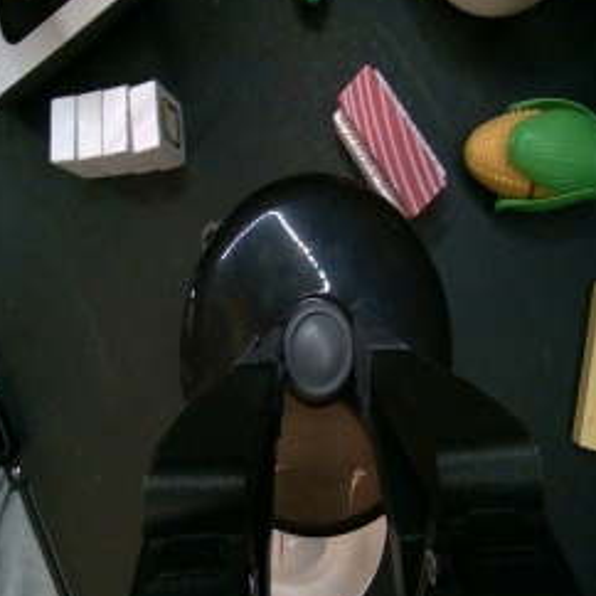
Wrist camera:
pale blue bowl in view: no
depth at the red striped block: 238 mm
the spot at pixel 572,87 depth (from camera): 230 mm
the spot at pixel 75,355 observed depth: 320 mm
